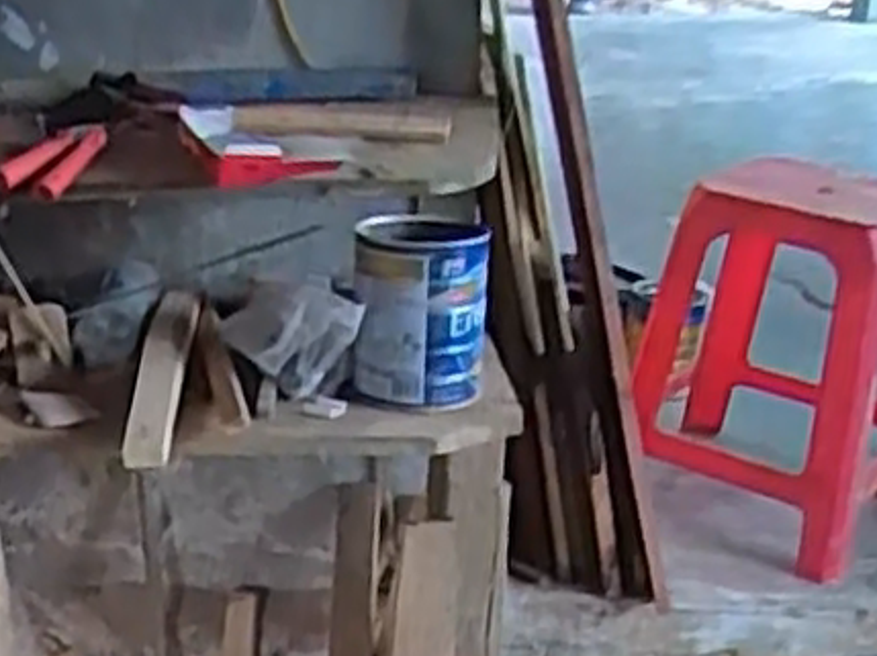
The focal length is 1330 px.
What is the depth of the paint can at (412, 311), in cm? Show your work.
Edge pixels: (419, 214), (419, 408)
Physical size ≈ 19.0 cm
Apparent size = 408 − 214 = 194 px
Depth = focal length × physical size ÷ apparent size = 1330 × 19.0 ÷ 194 = 130.3 cm
